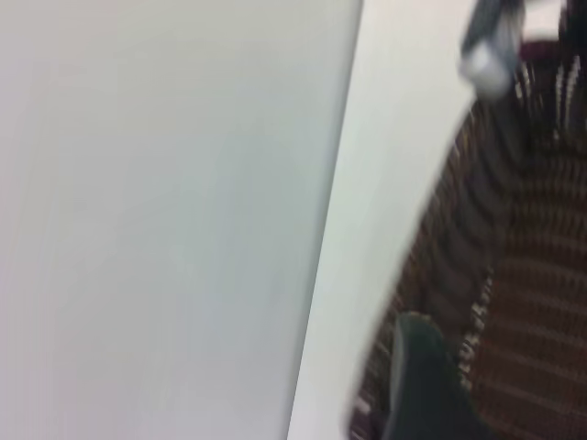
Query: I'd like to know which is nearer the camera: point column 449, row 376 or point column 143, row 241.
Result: point column 449, row 376
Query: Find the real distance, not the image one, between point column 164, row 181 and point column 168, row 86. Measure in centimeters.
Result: 8.8
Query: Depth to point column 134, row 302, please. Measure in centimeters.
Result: 54.6
